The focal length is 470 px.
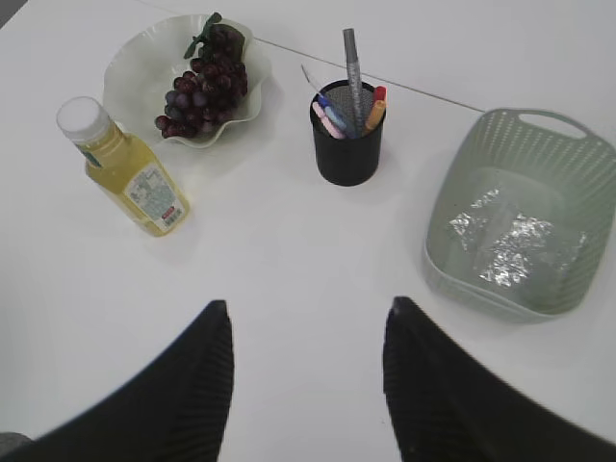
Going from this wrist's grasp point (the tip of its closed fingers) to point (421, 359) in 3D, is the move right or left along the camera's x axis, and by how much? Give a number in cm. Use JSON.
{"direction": "right", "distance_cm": 2.2}

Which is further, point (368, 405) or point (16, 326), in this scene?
point (16, 326)

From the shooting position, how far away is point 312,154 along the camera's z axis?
612 millimetres

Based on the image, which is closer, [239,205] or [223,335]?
[223,335]

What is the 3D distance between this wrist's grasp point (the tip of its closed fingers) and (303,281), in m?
0.420

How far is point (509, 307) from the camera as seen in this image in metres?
0.425

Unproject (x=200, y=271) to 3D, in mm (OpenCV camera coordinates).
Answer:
(-129, 69, 557)

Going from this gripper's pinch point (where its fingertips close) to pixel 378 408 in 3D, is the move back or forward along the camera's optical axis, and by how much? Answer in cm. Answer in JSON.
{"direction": "forward", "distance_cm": 35.2}

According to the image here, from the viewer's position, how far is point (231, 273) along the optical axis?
0.551 m

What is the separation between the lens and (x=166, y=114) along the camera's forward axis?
0.605 m

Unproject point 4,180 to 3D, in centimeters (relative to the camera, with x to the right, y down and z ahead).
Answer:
(-41.5, -4.4, 64.6)

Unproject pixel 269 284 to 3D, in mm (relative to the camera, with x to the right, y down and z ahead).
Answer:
(-47, 82, 541)

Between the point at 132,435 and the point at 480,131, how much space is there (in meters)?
0.510

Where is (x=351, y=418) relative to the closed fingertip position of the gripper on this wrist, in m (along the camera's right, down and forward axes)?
(0.042, 0.178, 0.351)

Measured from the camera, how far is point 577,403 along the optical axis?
458mm

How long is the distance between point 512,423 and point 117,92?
2.158 feet

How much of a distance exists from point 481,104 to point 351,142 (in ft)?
0.749

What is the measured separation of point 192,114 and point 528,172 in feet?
1.327

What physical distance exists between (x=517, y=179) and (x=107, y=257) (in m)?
0.500

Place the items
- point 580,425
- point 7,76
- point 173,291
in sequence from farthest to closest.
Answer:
point 7,76
point 173,291
point 580,425

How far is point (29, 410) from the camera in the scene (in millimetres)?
509

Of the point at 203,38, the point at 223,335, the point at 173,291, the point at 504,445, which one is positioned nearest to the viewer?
the point at 504,445

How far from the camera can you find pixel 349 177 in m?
0.566

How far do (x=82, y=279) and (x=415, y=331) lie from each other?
55.9 centimetres

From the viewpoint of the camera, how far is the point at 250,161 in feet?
2.025

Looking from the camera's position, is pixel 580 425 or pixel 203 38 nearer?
pixel 580 425

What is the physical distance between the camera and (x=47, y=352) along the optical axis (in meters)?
0.534
